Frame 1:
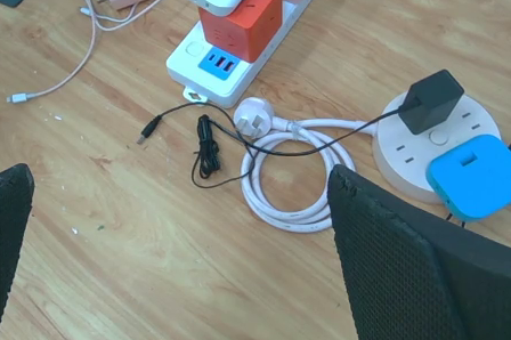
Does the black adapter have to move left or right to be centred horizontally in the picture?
left
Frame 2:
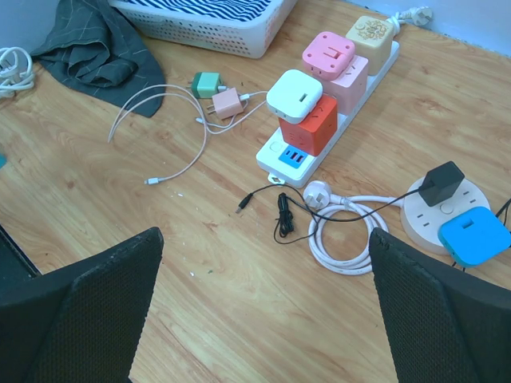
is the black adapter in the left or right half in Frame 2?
right
